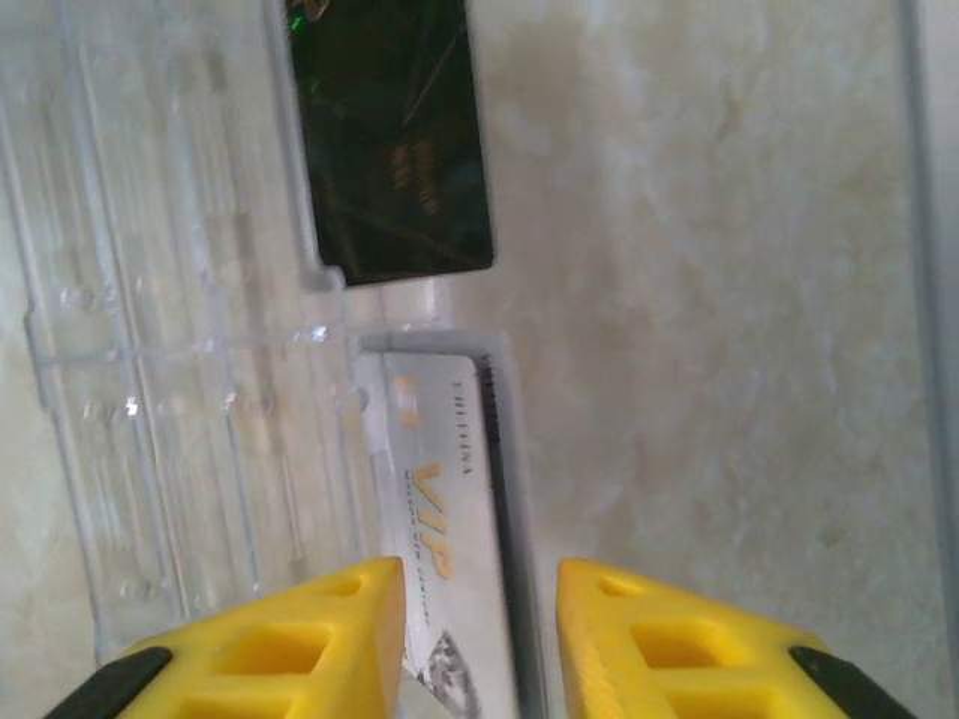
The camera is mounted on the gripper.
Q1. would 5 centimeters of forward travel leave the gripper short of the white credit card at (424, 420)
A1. no

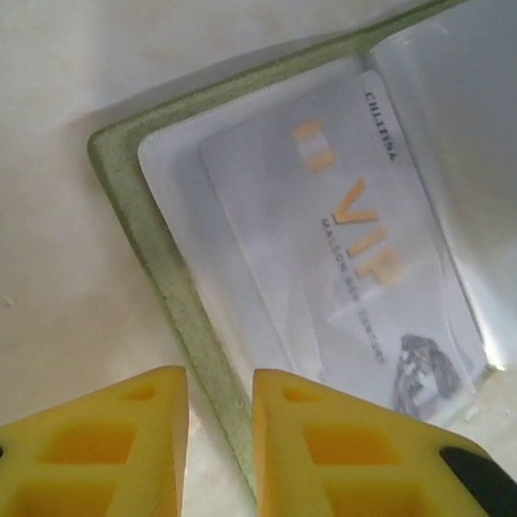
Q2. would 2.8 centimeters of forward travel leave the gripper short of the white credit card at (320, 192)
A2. yes

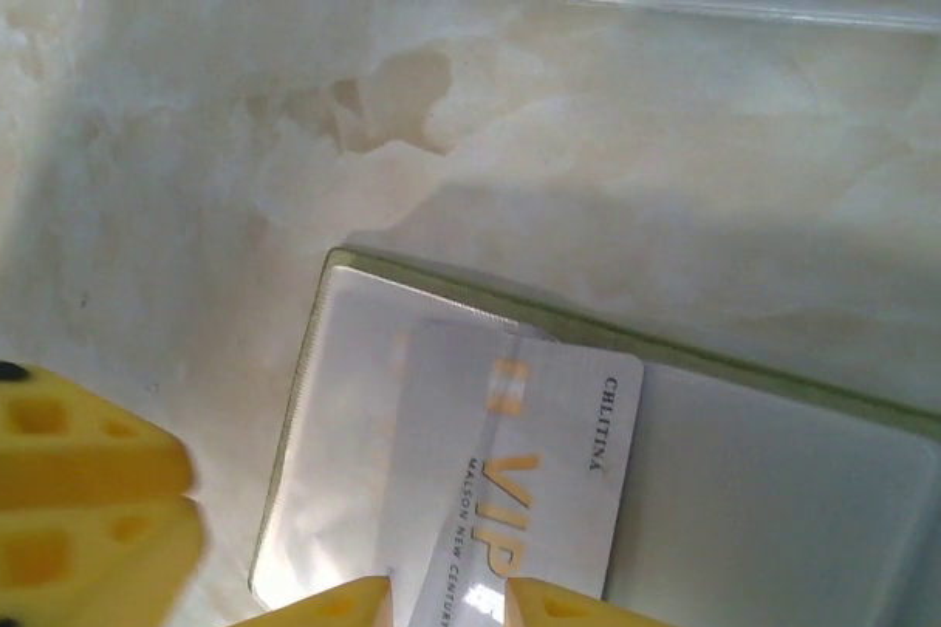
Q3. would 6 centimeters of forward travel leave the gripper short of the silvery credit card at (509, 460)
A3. no

